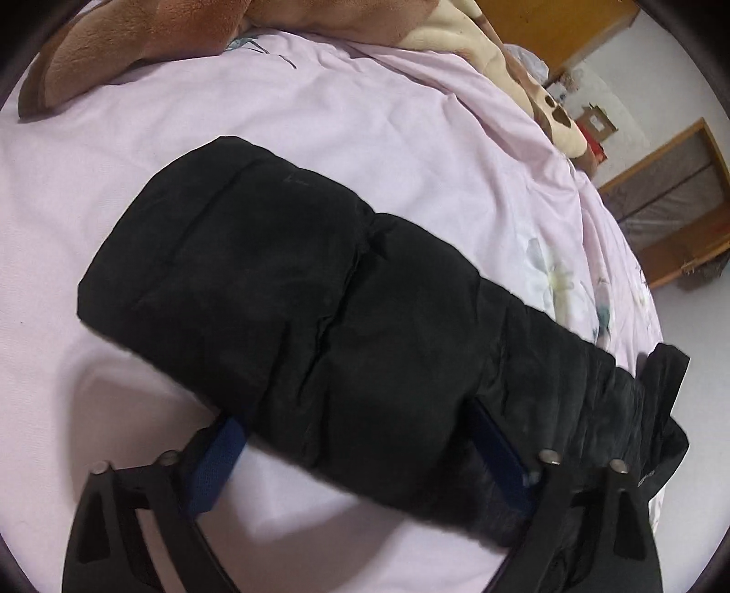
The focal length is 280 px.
Operator: Estimate how far from the lens pixel (481,496) is. I need it in millimeters. Just the number.
Robot: 106
Operator: Estimate how far from the lens pixel (444,319) is. I need it in millimeters. Just the number.
Robot: 122
Operator: Depth to pixel (200,256), please. I need it in millimeters. Just the number.
Robot: 94
